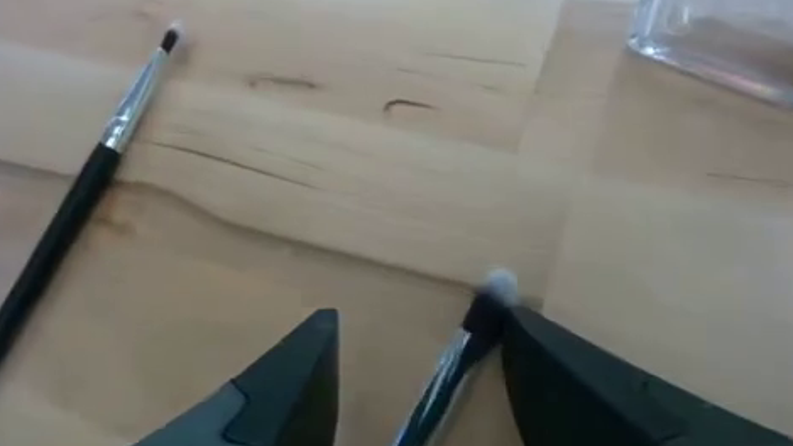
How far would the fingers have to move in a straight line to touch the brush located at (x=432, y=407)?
~0.6in.

